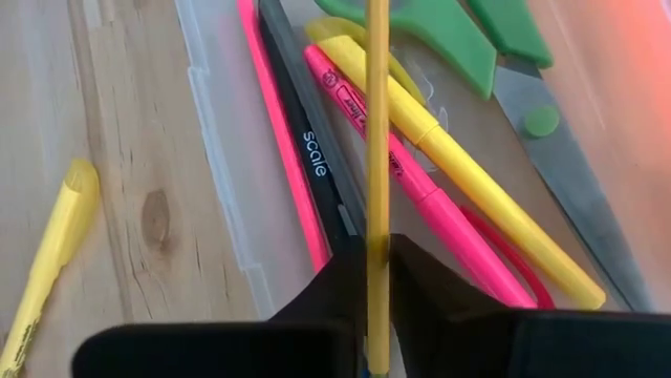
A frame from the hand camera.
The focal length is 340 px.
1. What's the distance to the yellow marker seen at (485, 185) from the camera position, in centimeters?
11.1cm
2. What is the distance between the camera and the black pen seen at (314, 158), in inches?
5.1in
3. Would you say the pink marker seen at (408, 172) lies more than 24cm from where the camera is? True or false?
False
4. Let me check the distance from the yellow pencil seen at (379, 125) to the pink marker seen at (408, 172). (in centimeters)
2.8cm
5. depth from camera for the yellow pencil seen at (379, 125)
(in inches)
3.8in
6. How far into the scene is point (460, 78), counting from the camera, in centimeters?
12.0cm
